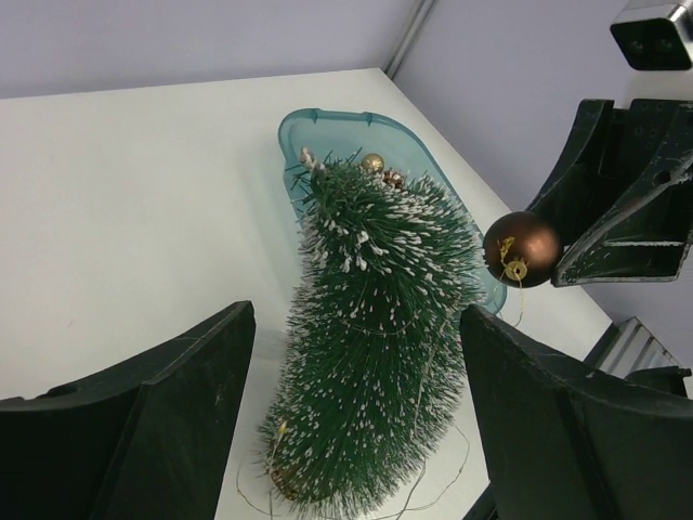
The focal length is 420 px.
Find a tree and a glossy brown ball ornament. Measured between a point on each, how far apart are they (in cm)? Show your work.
Tree: at (371, 381), depth ≈ 18.1 cm
Glossy brown ball ornament: at (523, 249), depth ≈ 24.0 cm
Difference across the image ≈ 10.6 cm
Depth difference = 24.0 − 18.1 = 5.9 cm
Total distance = √(difference across the image² + depth difference²) = √(10.6² + 5.9²) = 12.1 cm
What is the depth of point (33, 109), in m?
0.52
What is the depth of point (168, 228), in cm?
50.3
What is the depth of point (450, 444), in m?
0.49
